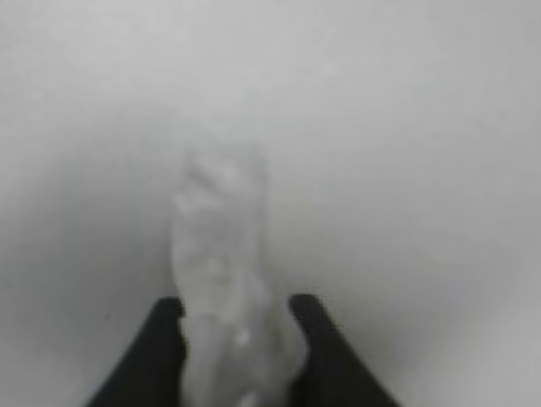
Which is closer to the camera if you compare the spot at column 239, row 293 and the spot at column 323, row 399? the spot at column 323, row 399
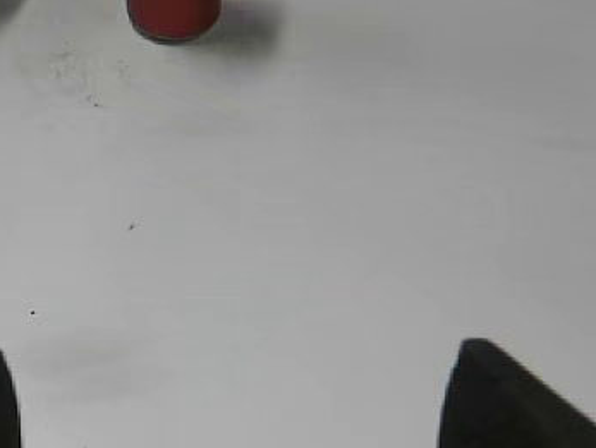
Which is closer to the camera if you compare the spot at column 243, row 383 and the spot at column 519, row 117? the spot at column 243, row 383
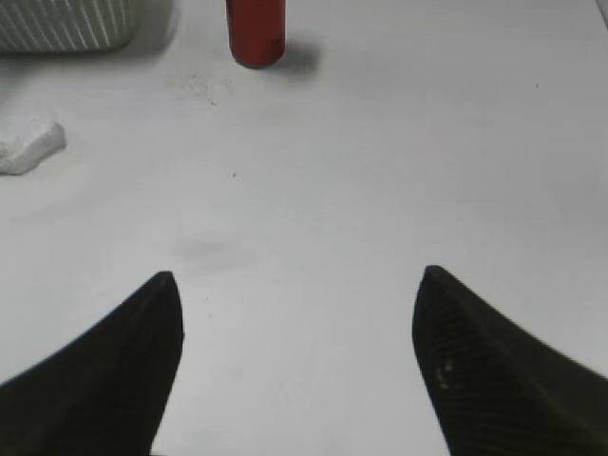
Which is closer to the camera if you compare the spot at column 357, row 138 and the spot at column 552, row 398? the spot at column 552, row 398
